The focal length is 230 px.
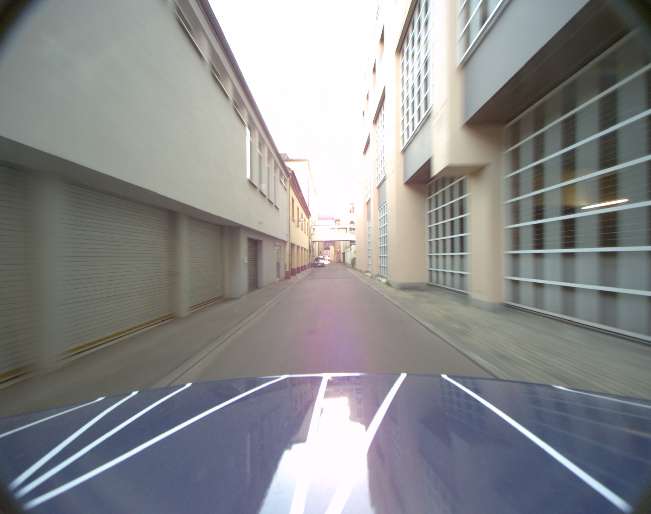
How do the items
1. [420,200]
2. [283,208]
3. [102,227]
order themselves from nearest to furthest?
[102,227], [420,200], [283,208]

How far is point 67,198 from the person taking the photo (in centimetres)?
341

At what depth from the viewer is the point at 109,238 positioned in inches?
159

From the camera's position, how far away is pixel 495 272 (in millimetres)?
5530

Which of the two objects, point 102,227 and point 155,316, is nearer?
point 102,227

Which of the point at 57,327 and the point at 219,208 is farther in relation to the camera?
the point at 219,208

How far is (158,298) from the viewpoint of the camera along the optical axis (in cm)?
529

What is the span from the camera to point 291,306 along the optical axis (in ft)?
25.6

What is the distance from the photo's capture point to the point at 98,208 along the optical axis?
12.8 ft

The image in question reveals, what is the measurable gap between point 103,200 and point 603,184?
7.89m

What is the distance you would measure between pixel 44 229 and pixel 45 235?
0.08 meters

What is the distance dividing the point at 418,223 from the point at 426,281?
8.27 ft

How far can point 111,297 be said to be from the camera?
4.07 metres

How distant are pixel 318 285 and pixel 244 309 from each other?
20.9 feet

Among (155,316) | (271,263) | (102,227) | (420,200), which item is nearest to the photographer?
(102,227)

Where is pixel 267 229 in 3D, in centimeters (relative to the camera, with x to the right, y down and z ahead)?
(-291, -150, 1126)

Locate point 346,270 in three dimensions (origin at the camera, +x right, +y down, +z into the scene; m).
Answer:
(2.20, 1.30, 26.02)

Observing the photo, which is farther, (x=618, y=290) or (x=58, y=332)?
(x=618, y=290)

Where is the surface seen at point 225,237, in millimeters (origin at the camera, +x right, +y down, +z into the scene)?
(-3639, -789, 8202)

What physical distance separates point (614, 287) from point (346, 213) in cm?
4697

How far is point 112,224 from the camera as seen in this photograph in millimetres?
4113

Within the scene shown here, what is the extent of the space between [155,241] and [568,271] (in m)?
8.27

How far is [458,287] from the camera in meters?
7.54
